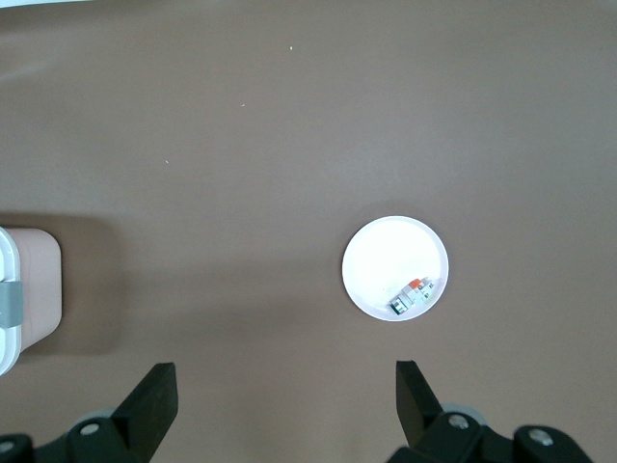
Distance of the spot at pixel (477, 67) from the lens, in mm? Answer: Approx. 636 millimeters
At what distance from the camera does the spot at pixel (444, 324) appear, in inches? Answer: Approx. 26.3 inches
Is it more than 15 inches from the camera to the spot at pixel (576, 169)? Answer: Yes
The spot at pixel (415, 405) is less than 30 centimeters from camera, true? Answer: Yes
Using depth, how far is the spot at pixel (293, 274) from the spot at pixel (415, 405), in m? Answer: Approx. 0.551 meters
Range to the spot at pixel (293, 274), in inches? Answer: Approx. 26.3 inches
